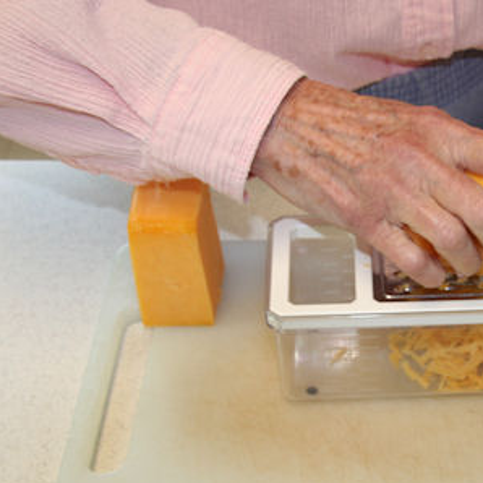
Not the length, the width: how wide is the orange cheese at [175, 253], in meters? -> Approximately 0.055 meters.
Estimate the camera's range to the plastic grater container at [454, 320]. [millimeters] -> 835 millimeters, roughly.
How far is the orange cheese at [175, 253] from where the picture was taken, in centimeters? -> 88.3 centimeters.
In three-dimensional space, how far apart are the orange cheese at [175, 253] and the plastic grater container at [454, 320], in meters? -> Around 0.179 meters, point to point.
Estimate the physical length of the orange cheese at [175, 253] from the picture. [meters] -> My estimate is 0.086 meters.
